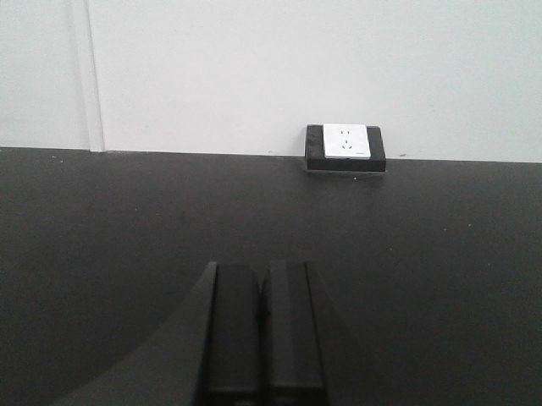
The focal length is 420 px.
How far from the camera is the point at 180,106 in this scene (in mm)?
818

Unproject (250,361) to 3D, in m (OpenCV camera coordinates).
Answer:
(-0.002, 0.035, 0.081)

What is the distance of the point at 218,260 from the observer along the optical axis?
18.77 inches

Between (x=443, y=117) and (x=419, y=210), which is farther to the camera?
(x=443, y=117)

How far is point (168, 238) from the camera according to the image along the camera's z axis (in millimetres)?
519

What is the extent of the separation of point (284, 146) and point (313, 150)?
0.281 ft

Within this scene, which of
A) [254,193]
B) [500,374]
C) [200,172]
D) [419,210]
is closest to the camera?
[500,374]

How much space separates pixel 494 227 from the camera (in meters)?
0.572

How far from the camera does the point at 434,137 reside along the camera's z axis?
83.1 cm

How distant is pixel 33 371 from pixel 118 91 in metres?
0.593

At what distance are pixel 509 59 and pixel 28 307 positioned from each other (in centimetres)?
84.3

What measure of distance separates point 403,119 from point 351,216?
322 mm

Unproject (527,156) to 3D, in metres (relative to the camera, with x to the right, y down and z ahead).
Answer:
(0.530, -0.052, 0.843)

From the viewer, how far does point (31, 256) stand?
47.7cm

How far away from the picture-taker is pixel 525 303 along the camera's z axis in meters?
0.415

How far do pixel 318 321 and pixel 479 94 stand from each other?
83.5 cm

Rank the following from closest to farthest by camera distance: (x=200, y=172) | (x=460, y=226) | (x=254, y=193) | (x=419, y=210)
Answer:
1. (x=460, y=226)
2. (x=419, y=210)
3. (x=254, y=193)
4. (x=200, y=172)

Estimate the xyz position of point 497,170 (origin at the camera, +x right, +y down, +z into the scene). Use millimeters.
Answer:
(445, -24, 798)

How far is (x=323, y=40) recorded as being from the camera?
768mm

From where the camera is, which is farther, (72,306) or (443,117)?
(443,117)

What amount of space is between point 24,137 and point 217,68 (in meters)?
0.418

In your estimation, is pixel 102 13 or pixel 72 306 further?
pixel 102 13

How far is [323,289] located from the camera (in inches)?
4.10
